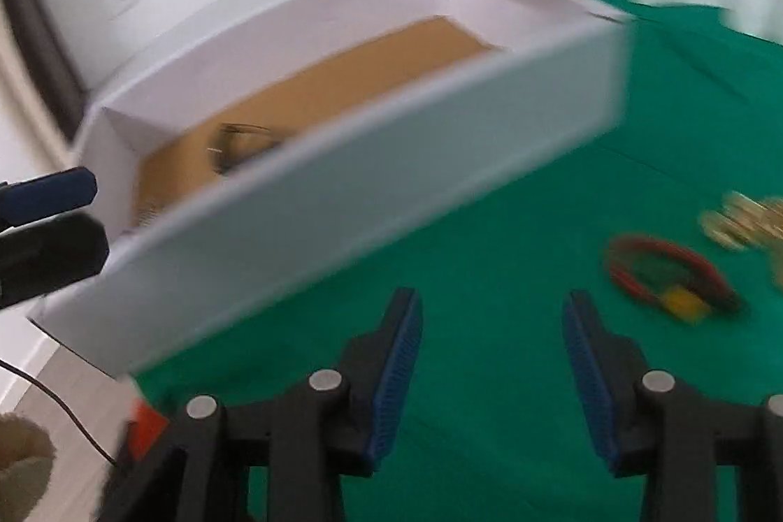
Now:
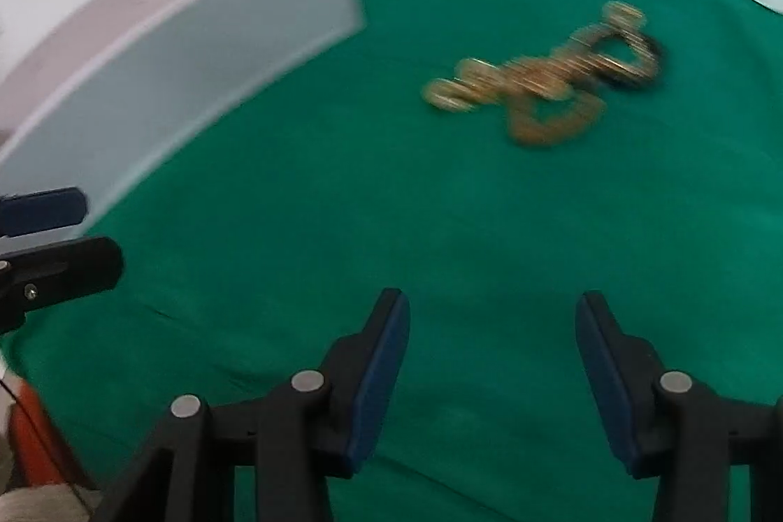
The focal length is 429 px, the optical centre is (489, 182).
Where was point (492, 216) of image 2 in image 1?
[765, 365]
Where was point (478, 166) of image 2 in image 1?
[753, 314]
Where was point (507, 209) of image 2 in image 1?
[775, 359]
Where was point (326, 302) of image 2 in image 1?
hidden
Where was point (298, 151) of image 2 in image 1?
[581, 267]
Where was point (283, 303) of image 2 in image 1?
[584, 434]
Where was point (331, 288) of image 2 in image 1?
hidden
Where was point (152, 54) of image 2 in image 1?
[418, 127]
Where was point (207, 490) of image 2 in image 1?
on the gripper
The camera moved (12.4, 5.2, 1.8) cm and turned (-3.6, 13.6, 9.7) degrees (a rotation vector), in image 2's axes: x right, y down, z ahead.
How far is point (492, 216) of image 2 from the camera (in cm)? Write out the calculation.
Match in image 1: (765, 365)
Lens distortion: too large to triangulate
Estimated depth ~ 22.0 cm
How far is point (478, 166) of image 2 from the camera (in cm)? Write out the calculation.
Match in image 1: (753, 314)
Lens distortion: too large to triangulate
Estimated depth ~ 24.2 cm
